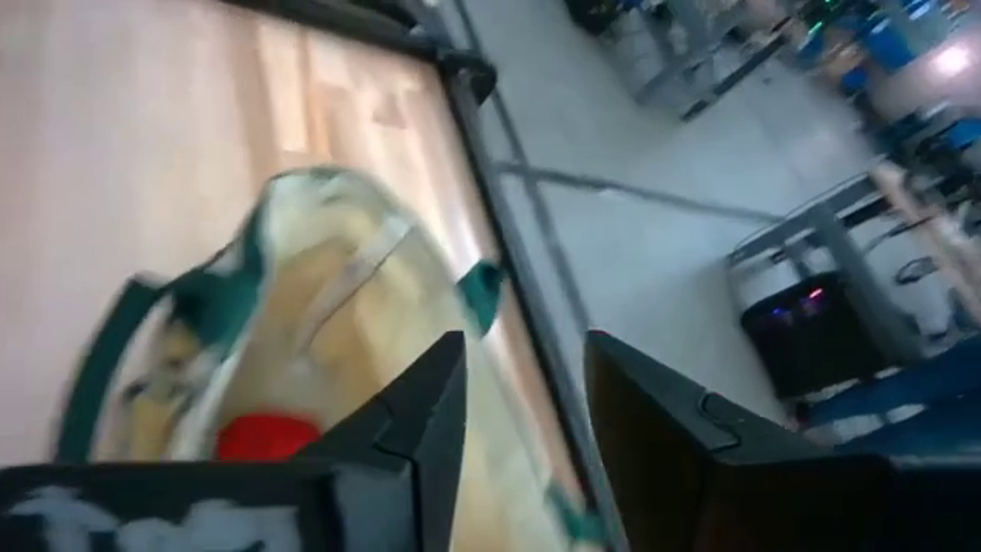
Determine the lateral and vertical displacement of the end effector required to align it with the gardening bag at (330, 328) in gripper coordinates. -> Move 9.6 centimetres to the left and 6.7 centimetres down.
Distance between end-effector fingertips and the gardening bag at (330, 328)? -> Around 18.8 centimetres to the gardening bag at (330, 328).
